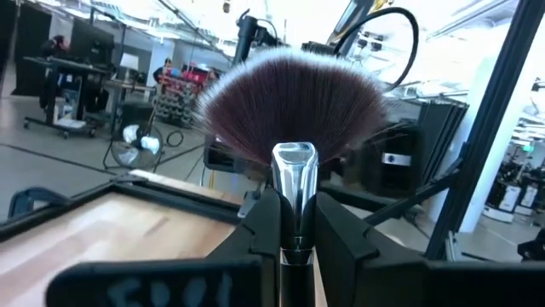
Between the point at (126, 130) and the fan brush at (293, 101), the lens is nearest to the fan brush at (293, 101).
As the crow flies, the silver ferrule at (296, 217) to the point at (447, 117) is 13 feet.
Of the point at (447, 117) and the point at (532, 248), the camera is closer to the point at (532, 248).
